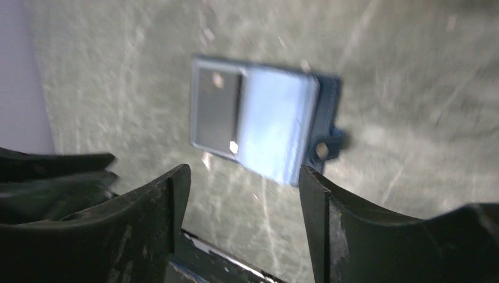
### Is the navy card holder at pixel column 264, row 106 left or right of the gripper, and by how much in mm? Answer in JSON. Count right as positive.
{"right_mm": 15}

